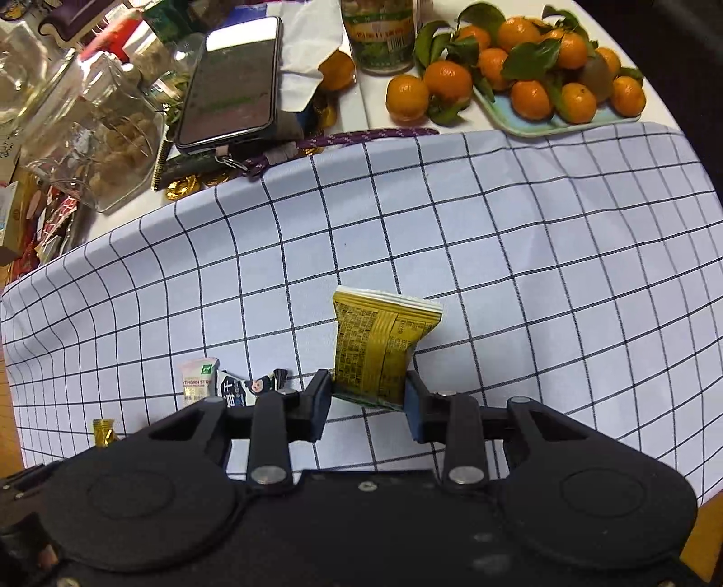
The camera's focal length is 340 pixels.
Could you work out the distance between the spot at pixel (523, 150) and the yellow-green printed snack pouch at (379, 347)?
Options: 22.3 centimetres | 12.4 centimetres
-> 22.3 centimetres
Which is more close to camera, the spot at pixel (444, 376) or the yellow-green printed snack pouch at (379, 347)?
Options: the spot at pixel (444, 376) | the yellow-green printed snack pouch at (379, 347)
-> the yellow-green printed snack pouch at (379, 347)
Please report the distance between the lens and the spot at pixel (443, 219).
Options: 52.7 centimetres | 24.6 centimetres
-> 24.6 centimetres
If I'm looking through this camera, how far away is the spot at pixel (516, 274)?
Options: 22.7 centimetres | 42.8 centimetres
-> 22.7 centimetres
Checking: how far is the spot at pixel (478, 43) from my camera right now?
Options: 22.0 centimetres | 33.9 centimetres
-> 22.0 centimetres
